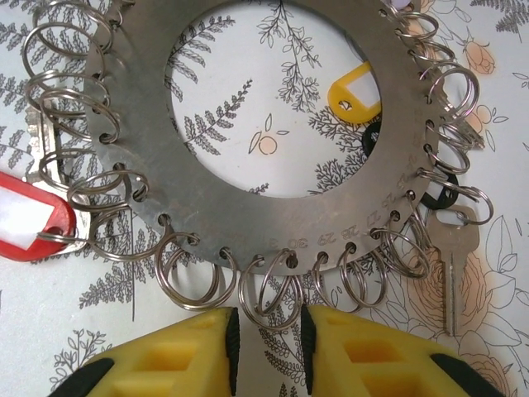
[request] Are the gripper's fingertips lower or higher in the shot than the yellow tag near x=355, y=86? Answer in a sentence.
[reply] The gripper's fingertips are lower in the shot.
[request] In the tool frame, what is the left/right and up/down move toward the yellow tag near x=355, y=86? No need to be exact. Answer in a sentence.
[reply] Go 37 millimetres right and 57 millimetres up.
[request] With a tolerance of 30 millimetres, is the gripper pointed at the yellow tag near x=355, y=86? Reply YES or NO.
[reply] NO
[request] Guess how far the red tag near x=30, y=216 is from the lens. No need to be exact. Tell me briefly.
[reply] 98 millimetres from the camera.
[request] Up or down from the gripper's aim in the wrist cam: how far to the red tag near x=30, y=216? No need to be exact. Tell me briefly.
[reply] 25 millimetres up.
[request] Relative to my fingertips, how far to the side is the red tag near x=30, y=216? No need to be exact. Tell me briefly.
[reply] Close to 74 millimetres left.
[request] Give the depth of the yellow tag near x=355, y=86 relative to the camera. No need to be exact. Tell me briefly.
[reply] Depth: 139 millimetres.
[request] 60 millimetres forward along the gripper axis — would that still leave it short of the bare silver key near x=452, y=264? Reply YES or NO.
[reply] NO
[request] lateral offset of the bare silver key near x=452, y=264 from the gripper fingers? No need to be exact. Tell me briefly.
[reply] About 75 millimetres right.
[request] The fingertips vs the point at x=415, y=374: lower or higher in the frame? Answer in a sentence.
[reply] The fingertips are higher in the frame.
